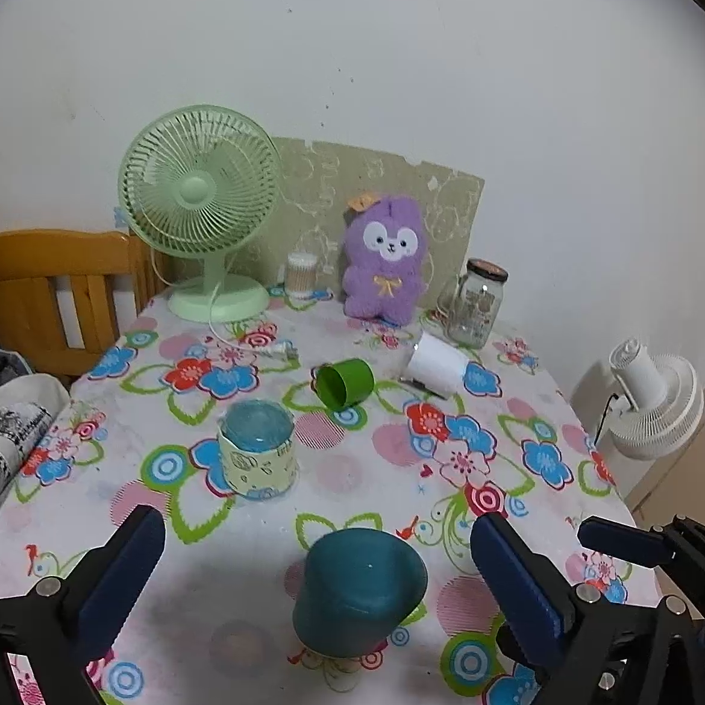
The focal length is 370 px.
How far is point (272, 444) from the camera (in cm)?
28.3
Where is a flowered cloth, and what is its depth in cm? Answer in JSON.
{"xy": [206, 676], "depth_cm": 19.5}
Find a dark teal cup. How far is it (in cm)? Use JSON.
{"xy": [363, 584], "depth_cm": 16.3}
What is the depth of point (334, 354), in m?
0.52
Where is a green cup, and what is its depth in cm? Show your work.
Position in the image: (346, 382)
Edges: (316, 392), (373, 378)
Size in the image = sqrt((373 - 316)**2 + (392 - 378)**2) = 59 px
Real size ~ 7.0 cm
Depth = focal length * real size / size in the image = 370 * 7.0 / 59 = 43.9 cm
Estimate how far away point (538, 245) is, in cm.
60.7
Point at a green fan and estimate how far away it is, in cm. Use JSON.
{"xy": [199, 176], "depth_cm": 37.5}
